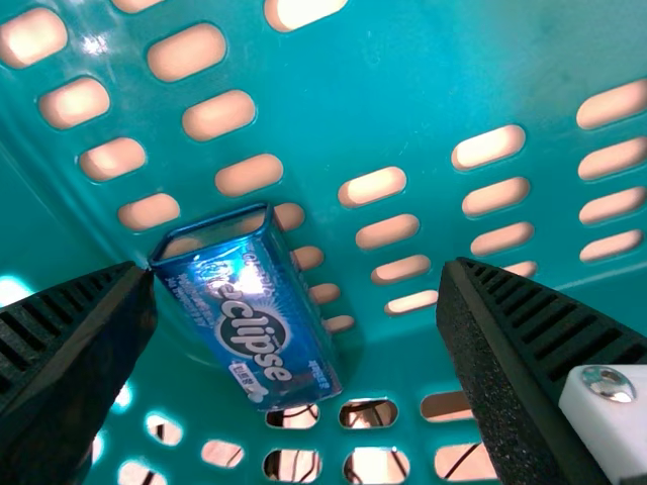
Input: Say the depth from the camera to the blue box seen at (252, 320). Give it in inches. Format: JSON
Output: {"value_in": 5.0}
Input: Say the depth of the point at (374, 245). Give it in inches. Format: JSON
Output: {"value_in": 5.5}
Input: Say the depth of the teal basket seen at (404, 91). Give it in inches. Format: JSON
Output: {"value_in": 4.5}
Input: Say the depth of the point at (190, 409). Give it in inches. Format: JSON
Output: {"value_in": 6.0}
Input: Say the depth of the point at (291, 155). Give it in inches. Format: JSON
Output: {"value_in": 4.8}
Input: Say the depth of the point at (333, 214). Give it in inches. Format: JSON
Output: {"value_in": 5.3}
